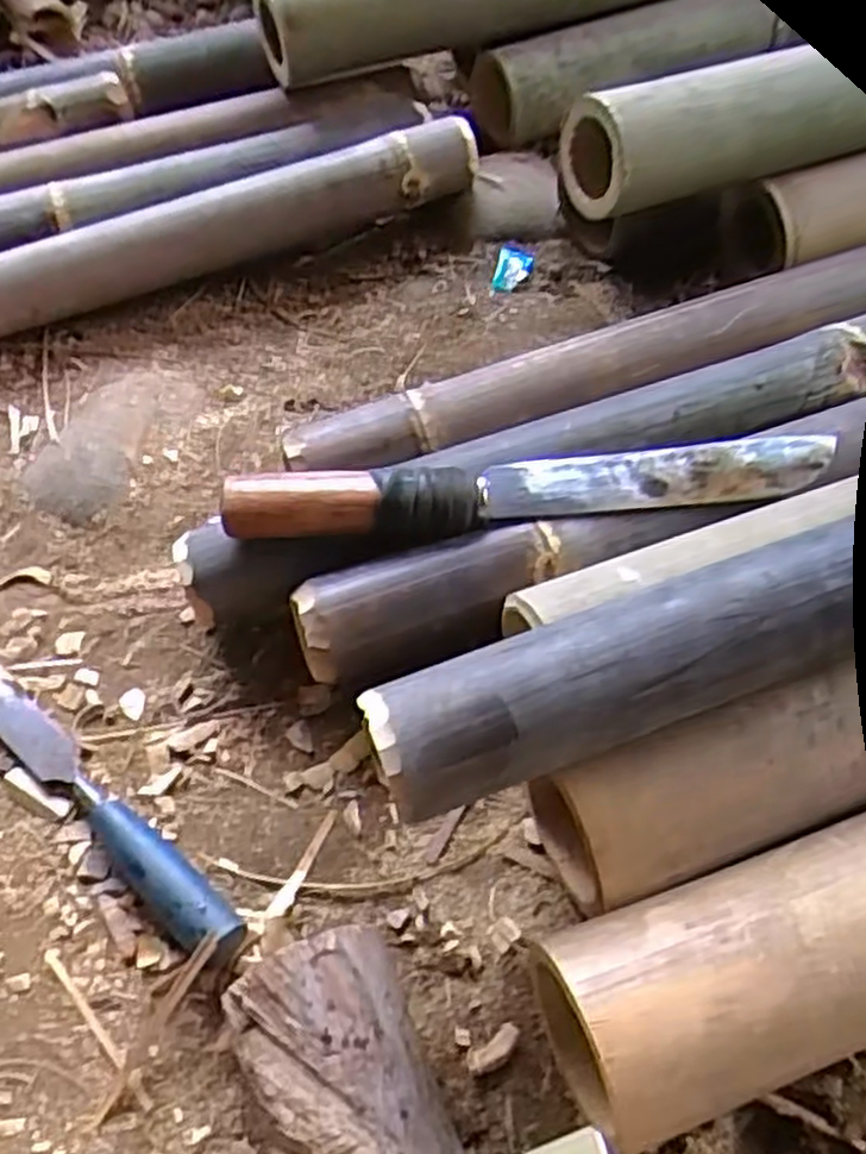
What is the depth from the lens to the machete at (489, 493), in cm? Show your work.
Edges: (219, 517), (827, 469)
True size parallel to the image plane ≈ 34.0 cm
Apparent size = √((827 - 219)² + (517 - 469)²) = 610 px
Focal length ≈ 880 px
Distance from the camera = focal length · true size / apparent size = 880 · 34.0 / 610 = 49.0 cm
